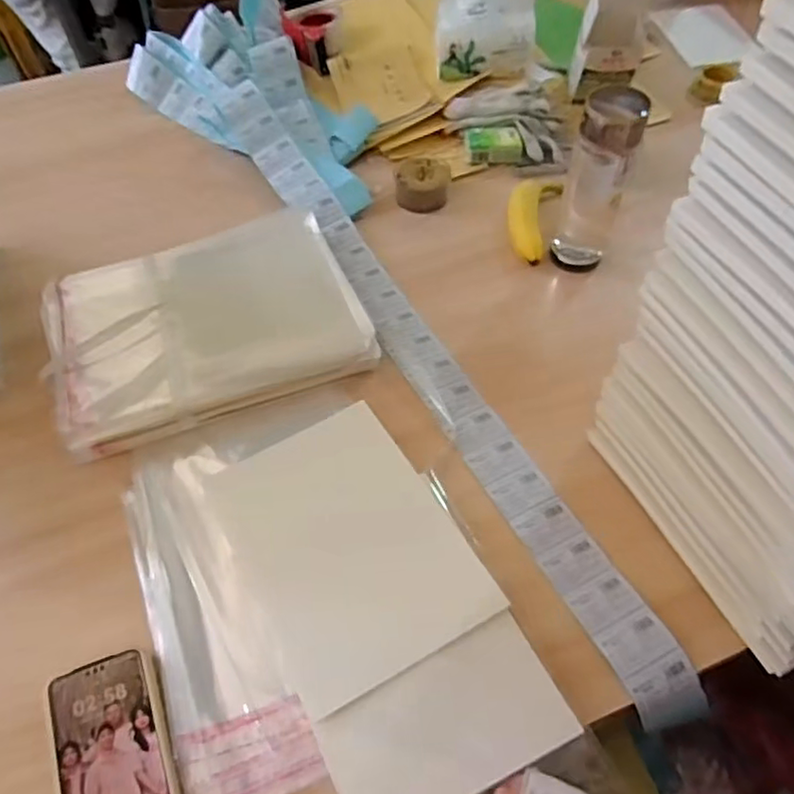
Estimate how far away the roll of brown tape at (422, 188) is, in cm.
80.6
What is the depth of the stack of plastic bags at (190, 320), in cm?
66.4
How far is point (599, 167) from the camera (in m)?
0.634
